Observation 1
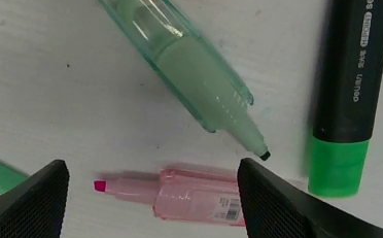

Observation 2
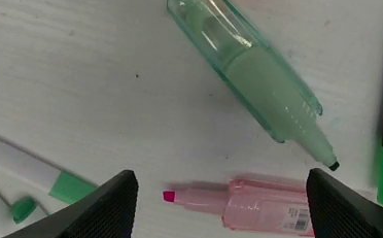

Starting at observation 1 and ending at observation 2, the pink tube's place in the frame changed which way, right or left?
right
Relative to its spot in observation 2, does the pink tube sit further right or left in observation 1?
left
